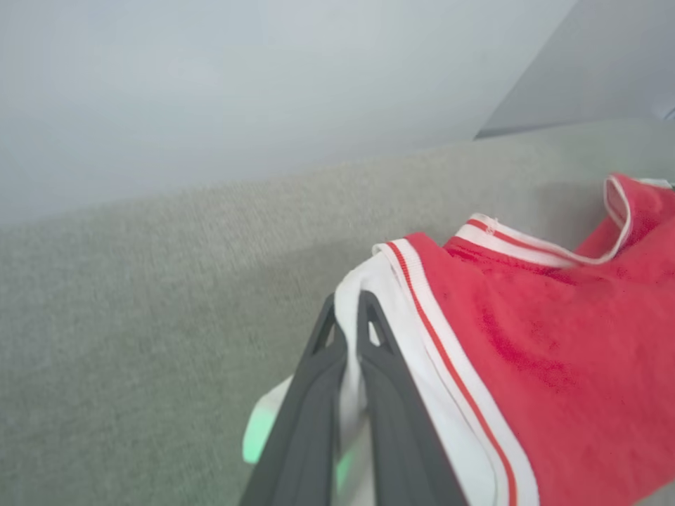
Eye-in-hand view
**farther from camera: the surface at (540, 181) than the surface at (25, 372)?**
yes

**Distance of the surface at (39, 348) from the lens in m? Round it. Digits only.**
0.15

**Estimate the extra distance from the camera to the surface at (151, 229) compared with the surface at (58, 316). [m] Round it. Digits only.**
0.03

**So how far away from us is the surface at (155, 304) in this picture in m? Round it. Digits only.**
0.17

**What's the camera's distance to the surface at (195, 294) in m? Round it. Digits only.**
0.18

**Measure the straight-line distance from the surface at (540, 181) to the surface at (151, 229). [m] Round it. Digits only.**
0.29

